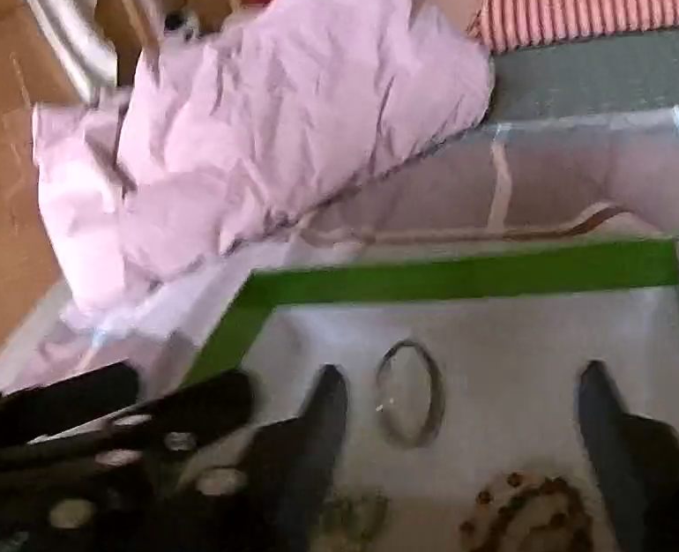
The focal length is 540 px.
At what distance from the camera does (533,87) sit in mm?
620

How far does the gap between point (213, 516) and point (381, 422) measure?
247 millimetres

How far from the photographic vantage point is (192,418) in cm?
14.0

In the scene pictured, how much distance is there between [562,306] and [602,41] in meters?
0.584

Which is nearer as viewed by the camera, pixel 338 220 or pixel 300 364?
pixel 300 364

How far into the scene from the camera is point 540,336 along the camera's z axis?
0.305 meters

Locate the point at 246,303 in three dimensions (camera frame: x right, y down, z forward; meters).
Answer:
(-0.063, 0.019, 0.363)

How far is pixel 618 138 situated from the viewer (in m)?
0.457

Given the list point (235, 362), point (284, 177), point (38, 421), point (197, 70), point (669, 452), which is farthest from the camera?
point (197, 70)

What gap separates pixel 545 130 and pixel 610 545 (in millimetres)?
436

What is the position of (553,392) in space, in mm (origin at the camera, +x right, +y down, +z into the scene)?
(118, 68, 285)

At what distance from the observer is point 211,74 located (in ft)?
1.874

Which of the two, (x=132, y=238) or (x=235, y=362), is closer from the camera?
(x=235, y=362)

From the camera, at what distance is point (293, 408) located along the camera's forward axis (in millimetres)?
361

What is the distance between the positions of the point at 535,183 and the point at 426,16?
24.7 cm

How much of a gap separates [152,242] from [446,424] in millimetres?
351

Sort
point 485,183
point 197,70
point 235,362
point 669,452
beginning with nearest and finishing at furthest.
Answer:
1. point 669,452
2. point 235,362
3. point 485,183
4. point 197,70

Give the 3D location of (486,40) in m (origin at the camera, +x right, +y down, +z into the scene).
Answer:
(0.212, -0.360, 0.750)

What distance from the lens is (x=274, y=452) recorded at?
100 mm

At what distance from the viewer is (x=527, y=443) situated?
0.268 m

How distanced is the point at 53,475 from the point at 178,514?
0.125 feet

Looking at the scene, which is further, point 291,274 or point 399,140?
point 399,140

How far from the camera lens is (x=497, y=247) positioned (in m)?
0.410
